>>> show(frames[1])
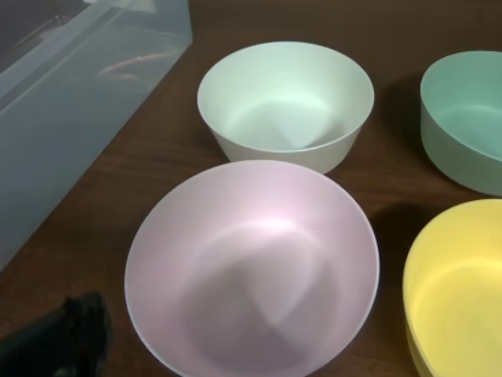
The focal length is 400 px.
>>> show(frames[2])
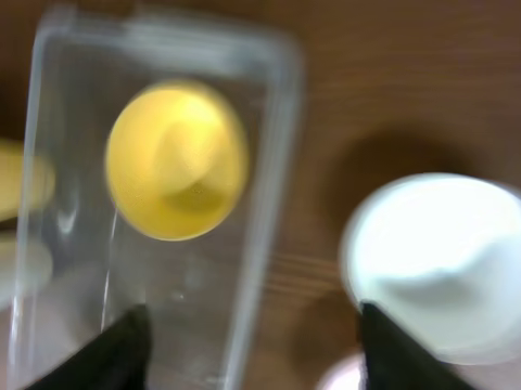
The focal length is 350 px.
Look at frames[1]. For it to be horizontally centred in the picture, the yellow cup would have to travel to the left.
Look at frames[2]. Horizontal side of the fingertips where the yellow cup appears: left
